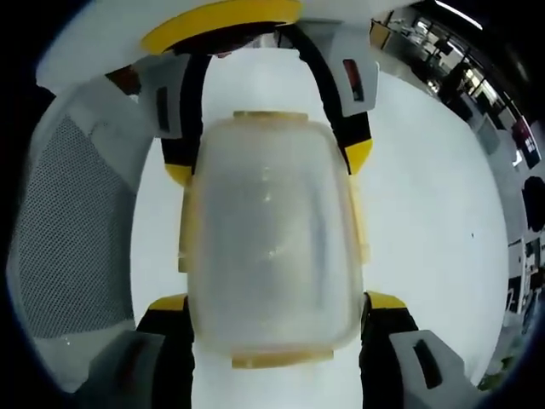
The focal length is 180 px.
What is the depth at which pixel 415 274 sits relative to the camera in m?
0.17

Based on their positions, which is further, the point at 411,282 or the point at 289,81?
the point at 289,81

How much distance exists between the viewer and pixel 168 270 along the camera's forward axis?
0.502 ft

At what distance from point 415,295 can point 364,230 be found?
0.12 m

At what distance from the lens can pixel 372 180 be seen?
0.677ft

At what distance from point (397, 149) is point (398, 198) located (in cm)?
9.3

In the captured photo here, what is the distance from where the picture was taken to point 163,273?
15.1 centimetres

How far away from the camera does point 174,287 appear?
0.488 feet

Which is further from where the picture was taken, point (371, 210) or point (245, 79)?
point (245, 79)

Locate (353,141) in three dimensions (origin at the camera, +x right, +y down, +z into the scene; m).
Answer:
(0.047, -0.040, 0.095)

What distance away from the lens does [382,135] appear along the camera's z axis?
23.9cm

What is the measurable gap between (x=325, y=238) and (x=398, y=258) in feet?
0.39

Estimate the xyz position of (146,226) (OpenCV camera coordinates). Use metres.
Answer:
(-0.142, 0.019, 0.163)

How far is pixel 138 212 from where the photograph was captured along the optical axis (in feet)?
0.55

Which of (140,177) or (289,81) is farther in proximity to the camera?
(289,81)

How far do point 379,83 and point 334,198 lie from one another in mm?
399

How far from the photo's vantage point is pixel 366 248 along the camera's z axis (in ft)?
0.58

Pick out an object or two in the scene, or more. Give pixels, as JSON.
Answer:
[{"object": "container", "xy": [271, 234]}, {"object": "mesh chair", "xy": [72, 230]}]
